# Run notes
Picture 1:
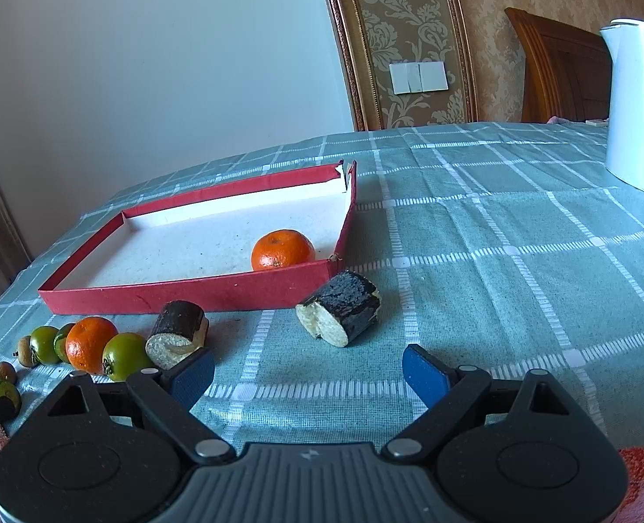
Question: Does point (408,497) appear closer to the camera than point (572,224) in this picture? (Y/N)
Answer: Y

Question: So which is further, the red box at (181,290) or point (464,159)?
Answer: From the camera's viewpoint, the farther of the red box at (181,290) and point (464,159) is point (464,159).

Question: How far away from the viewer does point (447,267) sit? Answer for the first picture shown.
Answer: The range from the camera to point (447,267) is 22.0 cm.

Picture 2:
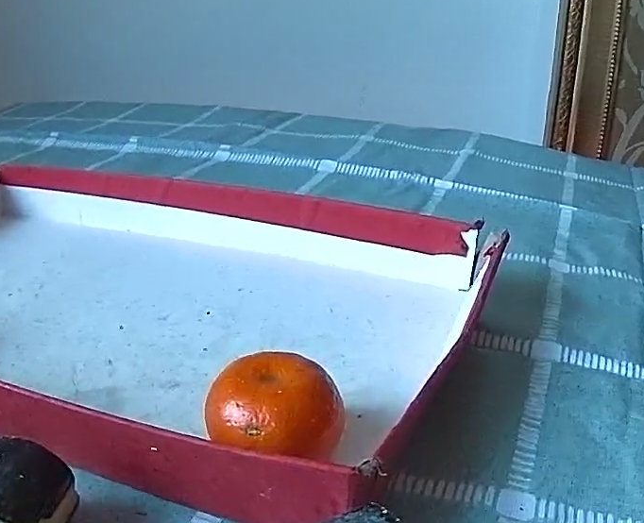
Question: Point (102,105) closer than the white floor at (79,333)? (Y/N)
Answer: N

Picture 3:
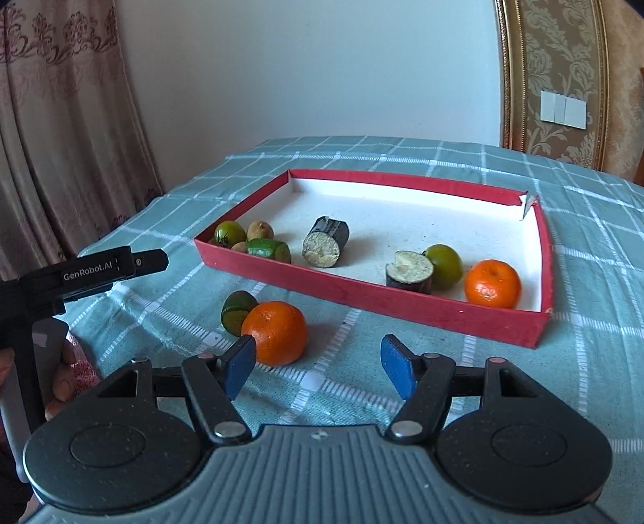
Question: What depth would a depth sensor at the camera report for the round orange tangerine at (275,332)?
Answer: The camera sees the round orange tangerine at (275,332) at a depth of 18.2 cm.

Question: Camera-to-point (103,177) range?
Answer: From the lens, point (103,177) is about 83.6 cm away.

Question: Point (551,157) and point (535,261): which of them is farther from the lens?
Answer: Measured from the camera, the farther of point (551,157) and point (535,261) is point (551,157).

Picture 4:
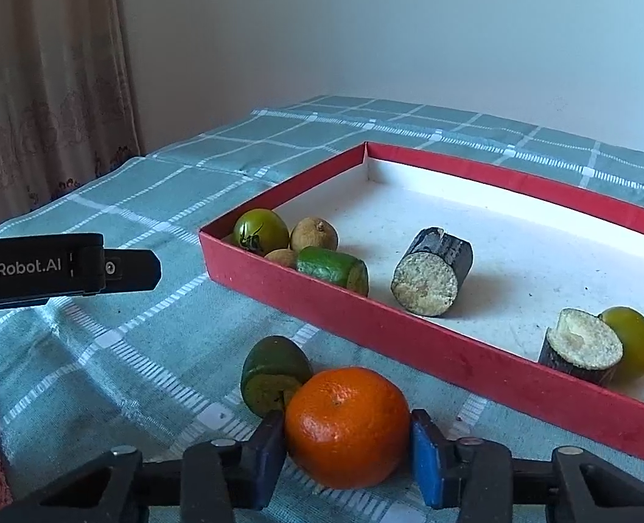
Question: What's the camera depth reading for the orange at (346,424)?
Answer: The z-distance from the camera to the orange at (346,424) is 12.0 cm.

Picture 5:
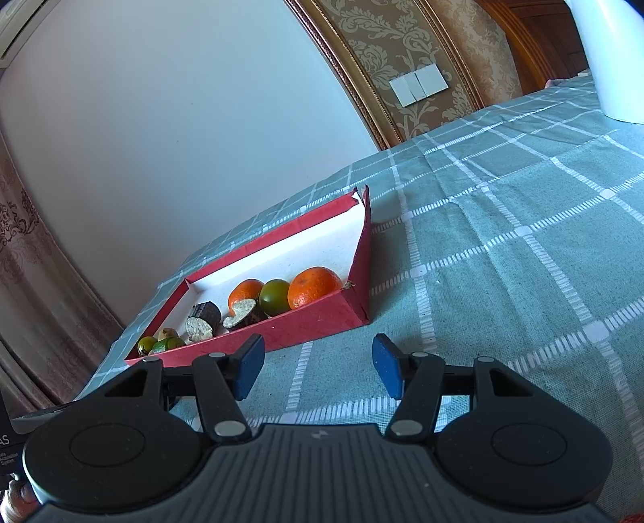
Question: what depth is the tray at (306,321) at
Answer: In this image, the depth of the tray at (306,321) is roughly 20.9 cm.

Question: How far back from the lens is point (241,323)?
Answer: Point (241,323) lies at roughly 23.6 cm from the camera.

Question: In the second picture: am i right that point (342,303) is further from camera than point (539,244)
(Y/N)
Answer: N

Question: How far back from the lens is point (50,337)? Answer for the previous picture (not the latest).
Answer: The depth of point (50,337) is 23.9 cm.

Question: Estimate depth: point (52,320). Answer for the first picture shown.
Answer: Looking through the camera, point (52,320) is about 26.6 cm away.

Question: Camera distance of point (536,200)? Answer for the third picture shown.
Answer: The range from the camera to point (536,200) is 26.0 cm.

